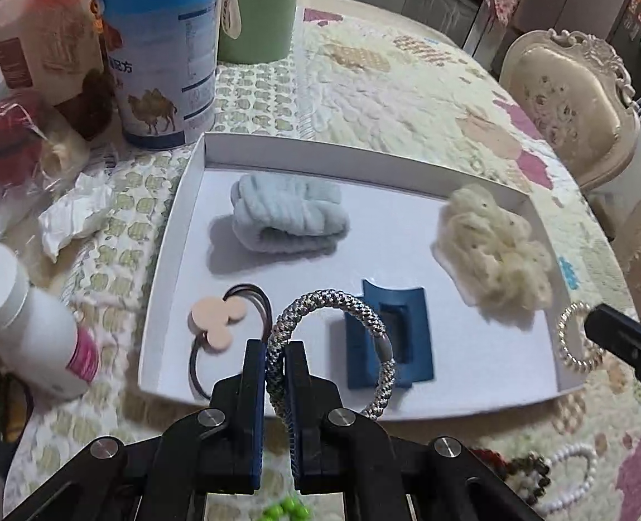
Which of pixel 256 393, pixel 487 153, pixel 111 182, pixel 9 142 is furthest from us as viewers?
pixel 487 153

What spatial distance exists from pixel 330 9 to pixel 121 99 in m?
0.610

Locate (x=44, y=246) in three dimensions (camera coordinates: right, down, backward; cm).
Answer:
(-19.1, -1.1, -18.4)

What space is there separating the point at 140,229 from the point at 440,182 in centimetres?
27.0

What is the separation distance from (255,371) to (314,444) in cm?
3.3

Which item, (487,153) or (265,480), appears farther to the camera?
(487,153)

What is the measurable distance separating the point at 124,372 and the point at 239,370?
73 mm

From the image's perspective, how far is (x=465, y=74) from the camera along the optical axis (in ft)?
1.863

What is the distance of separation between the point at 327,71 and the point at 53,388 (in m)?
0.466

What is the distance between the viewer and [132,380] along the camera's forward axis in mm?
177

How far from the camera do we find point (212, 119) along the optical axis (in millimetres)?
309

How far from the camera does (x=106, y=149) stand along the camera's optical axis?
0.273 metres

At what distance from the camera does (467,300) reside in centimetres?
26.4

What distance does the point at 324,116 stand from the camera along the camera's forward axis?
0.358 meters

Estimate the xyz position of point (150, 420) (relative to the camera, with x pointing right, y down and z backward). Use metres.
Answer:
(-0.097, 0.095, -0.168)

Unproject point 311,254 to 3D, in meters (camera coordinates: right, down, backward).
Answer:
(-0.007, -0.005, -0.254)

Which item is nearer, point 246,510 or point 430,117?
point 246,510

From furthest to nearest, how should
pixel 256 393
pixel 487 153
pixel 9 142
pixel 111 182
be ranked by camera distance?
1. pixel 487 153
2. pixel 111 182
3. pixel 9 142
4. pixel 256 393

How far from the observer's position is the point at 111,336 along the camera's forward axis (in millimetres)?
186

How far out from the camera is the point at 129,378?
0.177 metres

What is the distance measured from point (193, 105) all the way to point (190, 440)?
0.281 m

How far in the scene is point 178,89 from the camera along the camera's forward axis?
0.797 feet

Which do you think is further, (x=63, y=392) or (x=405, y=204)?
(x=405, y=204)
